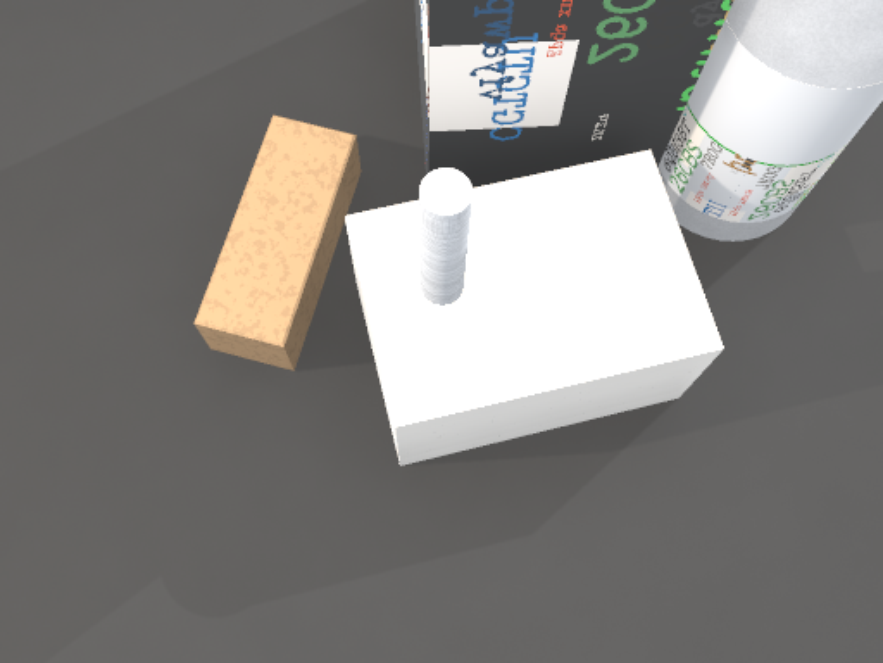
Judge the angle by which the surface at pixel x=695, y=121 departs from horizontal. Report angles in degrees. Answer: roughly 90°
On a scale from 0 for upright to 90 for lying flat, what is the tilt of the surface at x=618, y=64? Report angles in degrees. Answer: roughly 0°
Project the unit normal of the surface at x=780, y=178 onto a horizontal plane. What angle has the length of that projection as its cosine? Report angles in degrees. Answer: roughly 0°
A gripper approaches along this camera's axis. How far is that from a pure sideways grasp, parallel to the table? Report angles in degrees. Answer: roughly 70°
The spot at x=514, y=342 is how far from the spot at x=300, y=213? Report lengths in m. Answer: roughly 0.09 m
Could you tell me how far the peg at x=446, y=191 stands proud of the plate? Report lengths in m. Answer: roughly 0.06 m
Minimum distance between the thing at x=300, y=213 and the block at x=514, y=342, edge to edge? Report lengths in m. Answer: roughly 0.01 m
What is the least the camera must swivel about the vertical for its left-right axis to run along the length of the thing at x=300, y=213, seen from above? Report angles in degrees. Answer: roughly 75°
